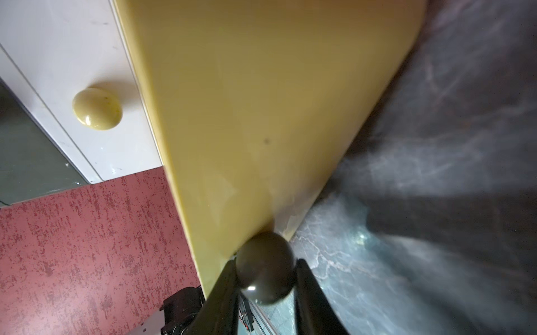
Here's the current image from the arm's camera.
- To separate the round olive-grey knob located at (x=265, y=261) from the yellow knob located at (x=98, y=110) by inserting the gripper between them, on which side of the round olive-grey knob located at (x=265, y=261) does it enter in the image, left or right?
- left
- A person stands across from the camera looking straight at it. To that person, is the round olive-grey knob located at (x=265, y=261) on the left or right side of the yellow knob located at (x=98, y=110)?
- left
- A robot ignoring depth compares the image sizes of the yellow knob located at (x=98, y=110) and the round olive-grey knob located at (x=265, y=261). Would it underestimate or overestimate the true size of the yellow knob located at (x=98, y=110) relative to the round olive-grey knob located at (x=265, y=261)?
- underestimate
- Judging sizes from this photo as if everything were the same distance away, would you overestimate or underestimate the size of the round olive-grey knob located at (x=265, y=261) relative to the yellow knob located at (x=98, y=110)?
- overestimate
